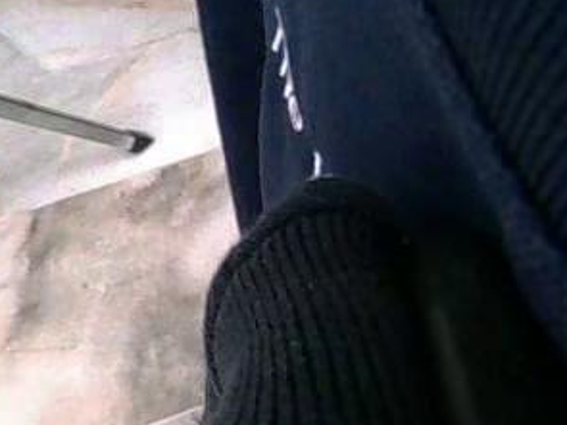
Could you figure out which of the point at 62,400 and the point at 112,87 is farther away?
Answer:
the point at 112,87
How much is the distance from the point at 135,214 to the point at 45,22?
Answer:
383 millimeters
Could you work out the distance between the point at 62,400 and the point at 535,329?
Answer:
775 millimeters
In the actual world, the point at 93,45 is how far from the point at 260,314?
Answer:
1062 millimeters
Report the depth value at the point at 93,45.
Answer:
1069 millimeters
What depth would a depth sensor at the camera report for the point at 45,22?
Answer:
1105 millimeters
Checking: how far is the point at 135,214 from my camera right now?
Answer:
900 millimeters
